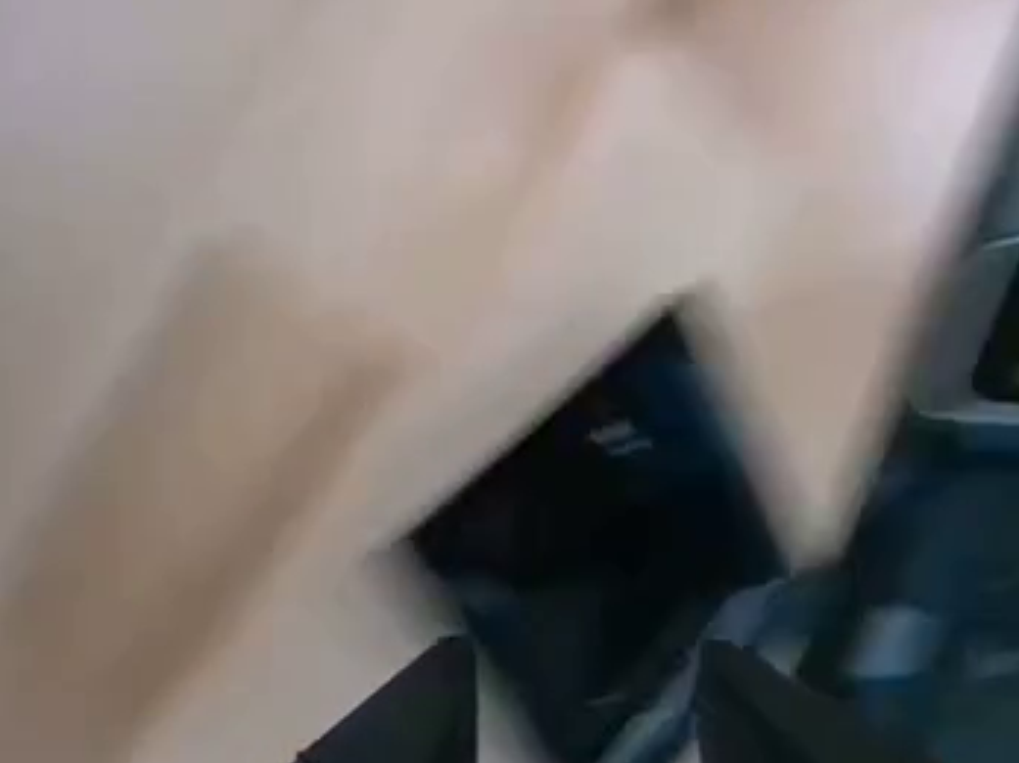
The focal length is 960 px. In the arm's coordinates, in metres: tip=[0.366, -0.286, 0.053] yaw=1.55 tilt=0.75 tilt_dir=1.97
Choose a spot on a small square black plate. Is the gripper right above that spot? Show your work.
Small square black plate: at (594, 576)
Going straight down, the gripper lands at: (408, 640)
Gap right in the image ≈ 0.032 m
Gap up in the image ≈ 0.008 m
Image right, in the arm's axes = (cos(yaw), sin(yaw)) = (cos(1.55), sin(1.55)) = (0.021, 1.000)
Image up, in the arm's axes = (-sin(yaw), cos(yaw)) = (-1.000, 0.021)
Move = gap right · image right + gap up · image up = 0.032 · (0.021, 1.000) + 0.008 · (-1.000, 0.021) = (-0.007, 0.032) m
New position = tip + move = (0.366, -0.286) + (-0.007, 0.032) = (0.359, -0.254) m
Length of the move = √((-0.007)² + 0.032²) = 0.033 m
Lined up (within 0.02 m)? 0.033 ≥ 0.02, so no
